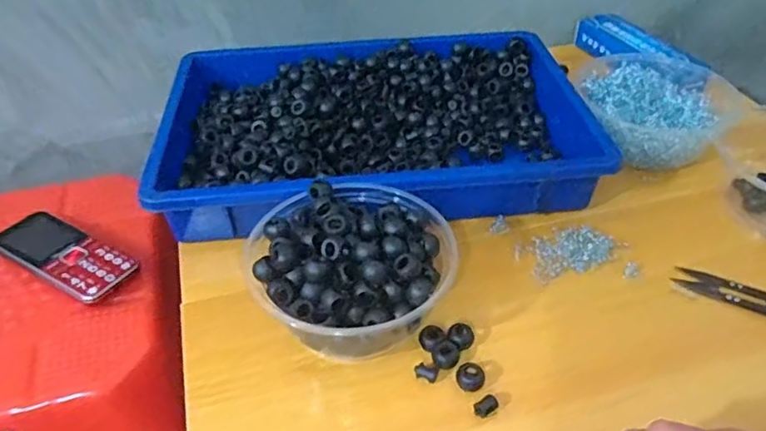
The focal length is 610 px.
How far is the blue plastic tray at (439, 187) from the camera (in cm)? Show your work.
Endpoints: (138, 190), (620, 150)
True size ≈ 44.1 cm
Size in the image = √((620 − 138)² + (190 − 150)²) = 484 px
Depth = focal length × true size / size in the image = 610 × 44.1 / 484 = 55.6 cm
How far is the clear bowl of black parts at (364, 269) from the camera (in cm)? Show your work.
Endpoints: (243, 269), (458, 269)
True size ≈ 14.4 cm
Size in the image = 458 − 243 = 215 px
Depth = focal length × true size / size in the image = 610 × 14.4 / 215 = 40.9 cm
